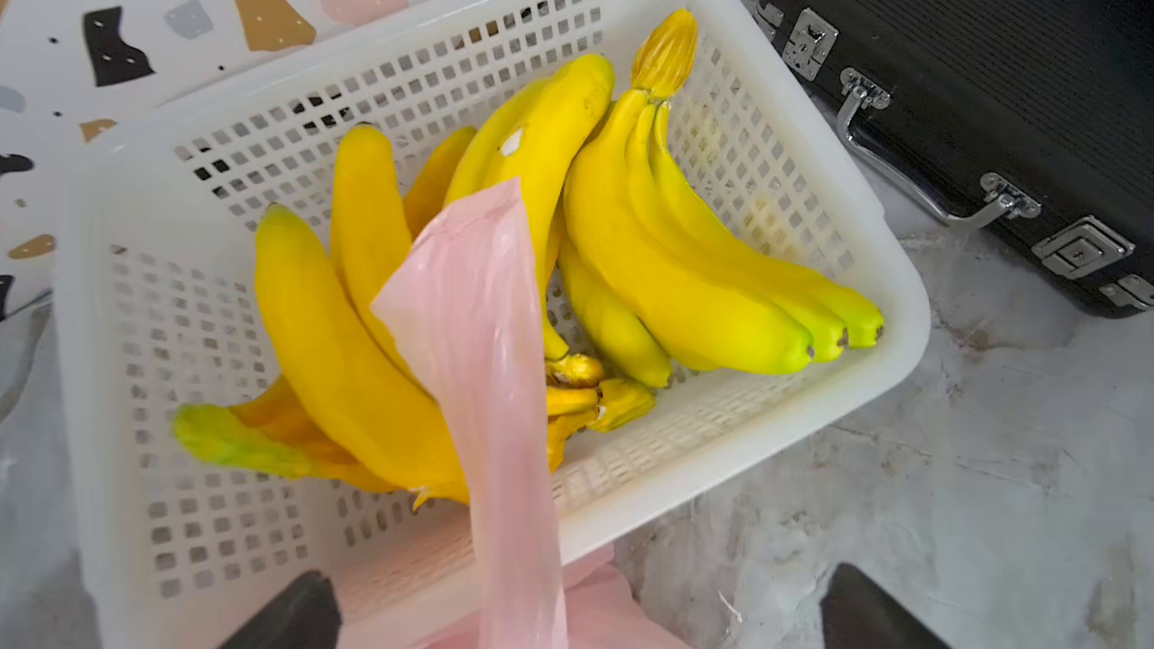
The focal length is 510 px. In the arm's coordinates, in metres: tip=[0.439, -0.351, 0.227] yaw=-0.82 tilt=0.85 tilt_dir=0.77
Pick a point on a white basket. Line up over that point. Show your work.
White basket: pixel (726, 431)
Spot straight below the gripper: (585, 558)
Error right in the picture: about 0.059 m
Error up in the picture: about 0.045 m
Picture right, in the arm's axes = (cos(yaw), sin(yaw)) = (cos(-0.82), sin(-0.82)) = (0.682, -0.731)
Picture up, in the arm's axes = (-sin(yaw), cos(yaw)) = (0.731, 0.682)
Move = error right * picture right + error up * picture up = 0.059 * (0.682, -0.731) + 0.045 * (0.731, 0.682) = (0.073, -0.012) m
Target = tip + move = (0.439, -0.351) + (0.073, -0.012) = (0.512, -0.363) m
Distance to move = sqrt(0.073^2 + (-0.012)^2) = 0.074 m
Lined up before moving (within 0.02 m)? 0.074 >= 0.02, so no
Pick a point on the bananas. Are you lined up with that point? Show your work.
Bananas: pixel (681, 272)
Spot straight below the gripper: (585, 558)
Error right in the picture: about 0.041 m
Error up in the picture: about 0.103 m
Picture right, in the arm's axes = (cos(yaw), sin(yaw)) = (cos(-0.82), sin(-0.82)) = (0.682, -0.731)
Picture up, in the arm's axes = (-sin(yaw), cos(yaw)) = (0.731, 0.682)
Move = error right * picture right + error up * picture up = 0.041 * (0.682, -0.731) + 0.103 * (0.731, 0.682) = (0.103, 0.040) m
Target = tip + move = (0.439, -0.351) + (0.103, 0.040) = (0.542, -0.311) m
Distance to move = sqrt(0.103^2 + 0.040^2) = 0.110 m
Lined up (within 0.02 m)? 0.110 >= 0.02, so no
